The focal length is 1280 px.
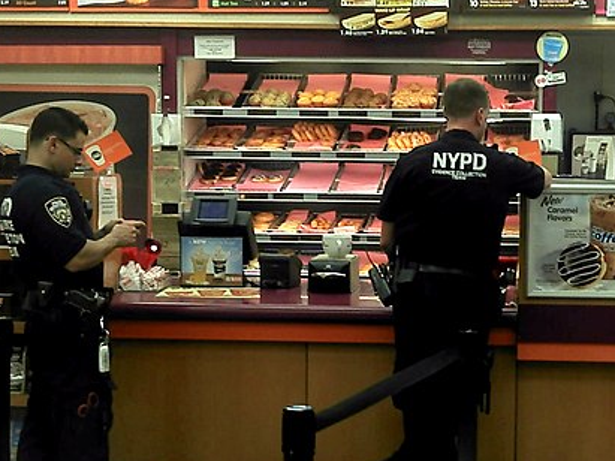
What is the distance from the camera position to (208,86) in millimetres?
7678

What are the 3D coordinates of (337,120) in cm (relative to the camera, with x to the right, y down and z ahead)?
(18, -66, 768)

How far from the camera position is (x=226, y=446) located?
5.56 metres

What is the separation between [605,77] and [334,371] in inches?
129

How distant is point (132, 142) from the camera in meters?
7.48

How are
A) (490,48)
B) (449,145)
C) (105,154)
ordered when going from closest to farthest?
(449,145), (105,154), (490,48)

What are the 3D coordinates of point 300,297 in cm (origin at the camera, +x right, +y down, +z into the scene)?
(-3, 30, 576)

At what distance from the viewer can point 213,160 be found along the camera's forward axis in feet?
25.1

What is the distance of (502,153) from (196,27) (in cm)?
285

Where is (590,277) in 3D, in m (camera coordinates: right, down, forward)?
(1.18, 0.20, 5.28)

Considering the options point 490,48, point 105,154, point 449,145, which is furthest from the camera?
point 490,48

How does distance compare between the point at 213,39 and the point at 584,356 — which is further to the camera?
the point at 213,39

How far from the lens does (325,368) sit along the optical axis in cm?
550

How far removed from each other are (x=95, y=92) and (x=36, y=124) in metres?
2.43

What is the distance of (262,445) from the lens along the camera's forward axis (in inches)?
218

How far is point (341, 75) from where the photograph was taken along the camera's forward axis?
304 inches

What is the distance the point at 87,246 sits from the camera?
4.98 metres

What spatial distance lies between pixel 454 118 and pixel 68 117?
1.53 meters

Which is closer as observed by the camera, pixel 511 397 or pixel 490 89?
pixel 511 397

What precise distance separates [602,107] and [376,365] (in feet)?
10.2

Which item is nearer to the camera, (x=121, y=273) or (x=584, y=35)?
(x=121, y=273)

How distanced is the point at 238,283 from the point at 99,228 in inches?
29.0

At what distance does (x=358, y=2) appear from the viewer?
7.25m
